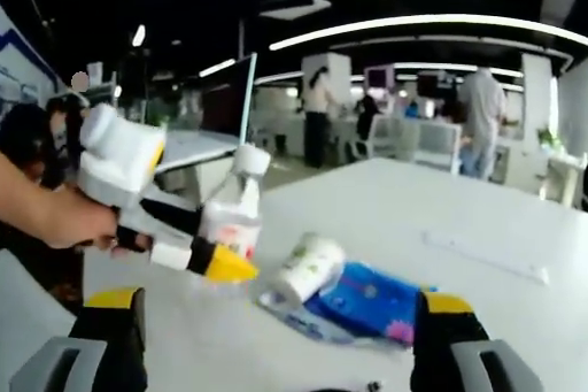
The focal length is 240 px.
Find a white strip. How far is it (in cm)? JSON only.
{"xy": [451, 17], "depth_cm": 229.3}
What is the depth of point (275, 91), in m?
5.081
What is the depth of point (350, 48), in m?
4.800
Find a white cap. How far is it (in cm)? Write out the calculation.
Position in the image: (253, 161)
Opposite edges: (234, 156), (269, 163)
Size in the image = √((269 - 234)² + (163 - 156)²) = 36 px
True size ≈ 3.3 cm
Distance from the camera = focal length × true size / size in the image = 240 × 3.3 / 36 = 22.0 cm
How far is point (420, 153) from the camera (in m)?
1.976
